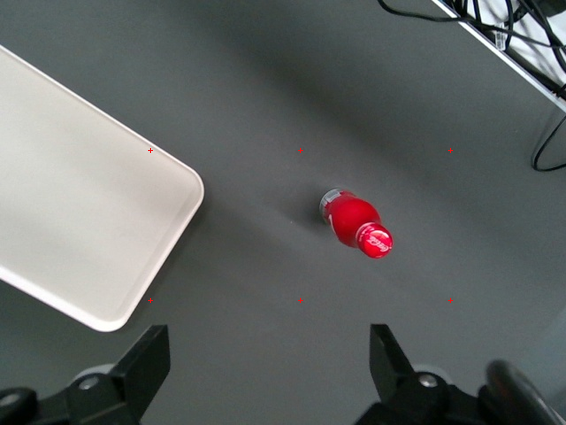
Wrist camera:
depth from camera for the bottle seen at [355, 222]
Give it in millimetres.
around 339 millimeters
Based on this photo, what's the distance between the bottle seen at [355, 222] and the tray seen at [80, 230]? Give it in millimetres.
around 364 millimeters
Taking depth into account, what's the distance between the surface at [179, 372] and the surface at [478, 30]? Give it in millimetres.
around 631 millimeters
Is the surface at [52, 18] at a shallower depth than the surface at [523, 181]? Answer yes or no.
yes
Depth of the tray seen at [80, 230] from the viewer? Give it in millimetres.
around 454 millimeters
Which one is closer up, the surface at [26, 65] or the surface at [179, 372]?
the surface at [26, 65]
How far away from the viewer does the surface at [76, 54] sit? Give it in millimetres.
around 415 millimeters
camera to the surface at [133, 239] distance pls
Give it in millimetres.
around 461 millimeters
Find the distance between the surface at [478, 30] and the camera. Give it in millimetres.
around 443 millimeters
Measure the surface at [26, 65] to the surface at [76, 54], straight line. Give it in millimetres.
around 59 millimeters
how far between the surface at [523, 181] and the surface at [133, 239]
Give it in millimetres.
around 555 millimeters
